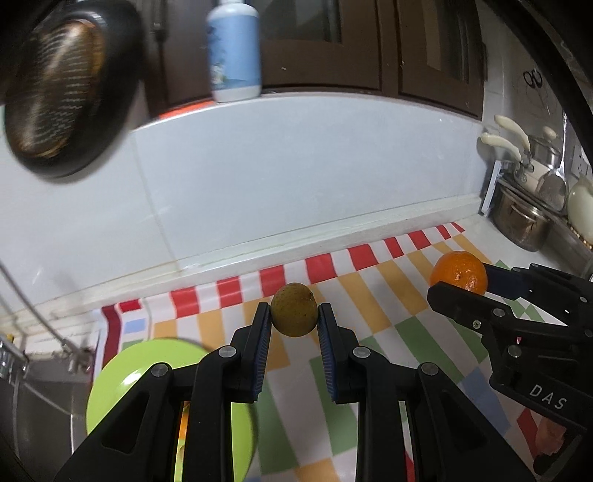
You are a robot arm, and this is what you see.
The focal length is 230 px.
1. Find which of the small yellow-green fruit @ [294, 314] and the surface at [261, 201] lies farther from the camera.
The surface at [261, 201].
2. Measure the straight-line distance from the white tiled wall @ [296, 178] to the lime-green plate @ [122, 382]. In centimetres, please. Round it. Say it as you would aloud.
Thirty-five centimetres.
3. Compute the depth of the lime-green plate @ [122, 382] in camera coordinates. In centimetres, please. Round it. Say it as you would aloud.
Nineteen centimetres.
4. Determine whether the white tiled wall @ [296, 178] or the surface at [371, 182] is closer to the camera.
The white tiled wall @ [296, 178].
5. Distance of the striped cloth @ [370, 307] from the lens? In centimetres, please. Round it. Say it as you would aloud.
Twenty-nine centimetres.
